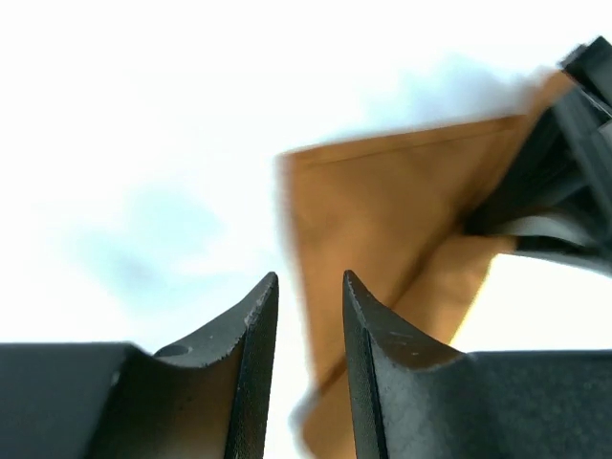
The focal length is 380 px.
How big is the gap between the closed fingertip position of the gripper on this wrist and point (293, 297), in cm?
3.3

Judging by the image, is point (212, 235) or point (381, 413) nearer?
point (381, 413)

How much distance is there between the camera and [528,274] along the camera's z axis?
24.5 centimetres

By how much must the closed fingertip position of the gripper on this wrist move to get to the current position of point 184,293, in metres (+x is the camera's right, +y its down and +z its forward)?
(-0.052, 0.008, 0.010)

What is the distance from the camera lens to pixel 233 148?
0.543 ft

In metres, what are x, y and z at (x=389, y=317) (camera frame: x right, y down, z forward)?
(0.020, 0.023, 0.098)

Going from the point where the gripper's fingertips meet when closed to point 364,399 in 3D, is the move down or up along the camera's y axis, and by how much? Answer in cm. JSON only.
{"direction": "down", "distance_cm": 1.8}

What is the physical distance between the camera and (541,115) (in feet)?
0.578

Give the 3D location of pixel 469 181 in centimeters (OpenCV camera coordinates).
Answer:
(9.2, -2.9, 21.9)

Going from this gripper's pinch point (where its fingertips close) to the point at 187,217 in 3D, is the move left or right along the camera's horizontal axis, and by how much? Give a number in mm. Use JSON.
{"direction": "left", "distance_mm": 51}

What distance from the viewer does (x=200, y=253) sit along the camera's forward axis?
0.529ft

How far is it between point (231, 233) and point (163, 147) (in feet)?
0.149

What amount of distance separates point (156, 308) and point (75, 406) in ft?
0.431

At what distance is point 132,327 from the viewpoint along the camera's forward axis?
0.151 metres

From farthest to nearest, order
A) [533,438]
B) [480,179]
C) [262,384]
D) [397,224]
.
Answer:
[480,179] → [397,224] → [262,384] → [533,438]

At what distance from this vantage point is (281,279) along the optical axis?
176mm

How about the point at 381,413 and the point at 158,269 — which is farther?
the point at 158,269

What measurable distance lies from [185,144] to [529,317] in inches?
9.31

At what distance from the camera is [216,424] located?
0.061 meters

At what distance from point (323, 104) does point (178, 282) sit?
0.107 meters

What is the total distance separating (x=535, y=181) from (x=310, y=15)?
0.422 ft

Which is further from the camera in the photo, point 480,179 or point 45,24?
point 480,179

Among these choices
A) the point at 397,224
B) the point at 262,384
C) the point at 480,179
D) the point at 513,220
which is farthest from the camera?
the point at 480,179

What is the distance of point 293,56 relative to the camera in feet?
0.574

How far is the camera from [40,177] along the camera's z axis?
13.7cm

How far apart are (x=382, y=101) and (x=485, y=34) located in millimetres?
89

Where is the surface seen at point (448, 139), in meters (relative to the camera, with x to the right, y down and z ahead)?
(0.078, -0.053, 0.214)
